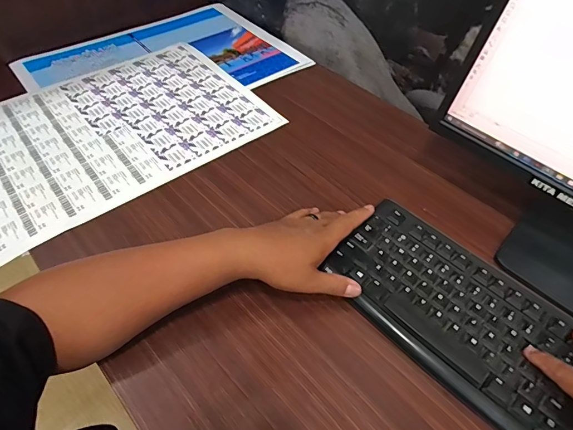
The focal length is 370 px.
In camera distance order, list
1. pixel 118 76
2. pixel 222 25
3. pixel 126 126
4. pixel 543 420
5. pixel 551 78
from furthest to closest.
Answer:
pixel 222 25, pixel 118 76, pixel 126 126, pixel 551 78, pixel 543 420

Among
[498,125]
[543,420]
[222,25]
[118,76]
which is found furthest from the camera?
[222,25]

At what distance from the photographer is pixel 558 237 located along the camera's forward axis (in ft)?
1.678

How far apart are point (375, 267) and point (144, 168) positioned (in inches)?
13.63

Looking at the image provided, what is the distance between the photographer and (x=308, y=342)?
0.395 metres

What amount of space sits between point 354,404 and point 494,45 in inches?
15.70

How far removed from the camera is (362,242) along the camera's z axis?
46.0 centimetres

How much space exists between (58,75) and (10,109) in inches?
5.93

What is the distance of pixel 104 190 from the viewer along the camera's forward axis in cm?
49.7

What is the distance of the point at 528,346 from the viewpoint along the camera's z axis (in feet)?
1.307

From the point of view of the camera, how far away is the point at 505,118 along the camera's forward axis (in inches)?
18.03

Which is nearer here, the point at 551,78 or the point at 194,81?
the point at 551,78

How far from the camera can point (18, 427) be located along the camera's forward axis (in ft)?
0.918

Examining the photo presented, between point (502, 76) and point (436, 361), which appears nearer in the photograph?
point (436, 361)

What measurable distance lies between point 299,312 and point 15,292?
282mm

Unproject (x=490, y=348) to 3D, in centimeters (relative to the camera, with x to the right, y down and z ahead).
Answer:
(20.1, 13.2, 39.5)

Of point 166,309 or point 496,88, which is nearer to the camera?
point 166,309

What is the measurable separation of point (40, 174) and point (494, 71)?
588 mm

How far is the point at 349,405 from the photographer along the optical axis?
1.185ft

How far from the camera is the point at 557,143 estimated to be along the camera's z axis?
1.429ft

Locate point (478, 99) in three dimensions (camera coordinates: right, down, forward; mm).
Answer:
(222, -135, 464)

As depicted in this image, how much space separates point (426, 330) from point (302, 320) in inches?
5.01

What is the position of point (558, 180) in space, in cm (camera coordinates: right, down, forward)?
(29.9, -3.8, 45.0)
